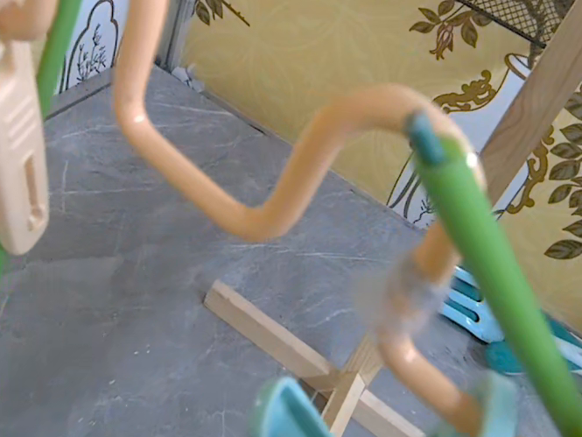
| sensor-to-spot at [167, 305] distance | 50.1 cm |
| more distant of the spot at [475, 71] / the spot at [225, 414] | the spot at [475, 71] |
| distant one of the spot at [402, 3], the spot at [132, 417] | the spot at [402, 3] |
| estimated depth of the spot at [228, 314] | 50.5 cm |
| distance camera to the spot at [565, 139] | 63.9 cm |
